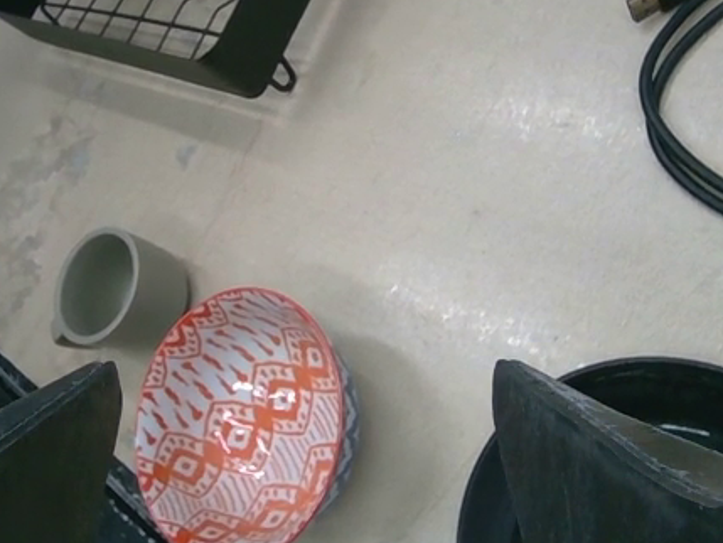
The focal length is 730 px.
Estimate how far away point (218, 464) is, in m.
0.36
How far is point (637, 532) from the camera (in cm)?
8.1
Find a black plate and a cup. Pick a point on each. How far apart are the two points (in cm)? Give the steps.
Black plate: pixel (712, 407), depth ≈ 26.1 cm
Cup: pixel (96, 302), depth ≈ 43.3 cm
Gap in the image plane ≈ 27.1 cm
Depth gap = 43.3 - 26.1 = 17.2 cm
Total distance = sqrt(gap in the image plane^2 + depth gap^2) = sqrt(27.1^2 + 17.2^2) = 32.1 cm
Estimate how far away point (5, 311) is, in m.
0.53
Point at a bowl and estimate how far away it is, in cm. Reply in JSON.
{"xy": [246, 425], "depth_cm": 36.8}
